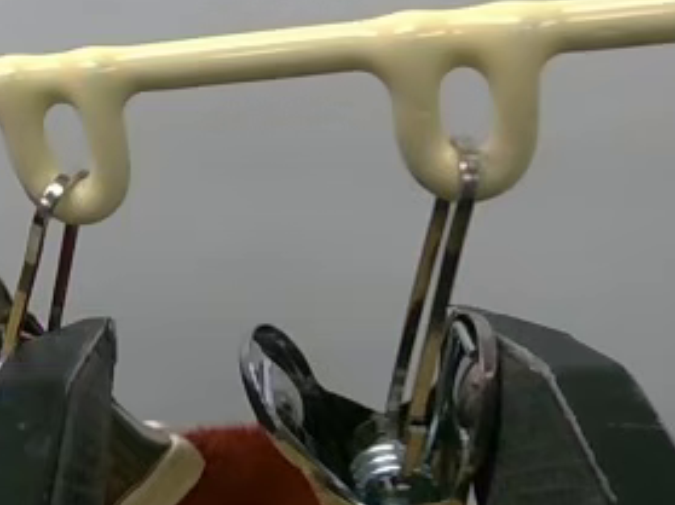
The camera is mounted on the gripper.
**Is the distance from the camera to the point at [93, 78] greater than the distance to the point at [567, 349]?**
yes

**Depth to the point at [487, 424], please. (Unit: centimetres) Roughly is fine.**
10 cm

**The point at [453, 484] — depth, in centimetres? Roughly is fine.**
10 cm

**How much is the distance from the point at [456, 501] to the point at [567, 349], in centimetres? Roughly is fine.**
3 cm

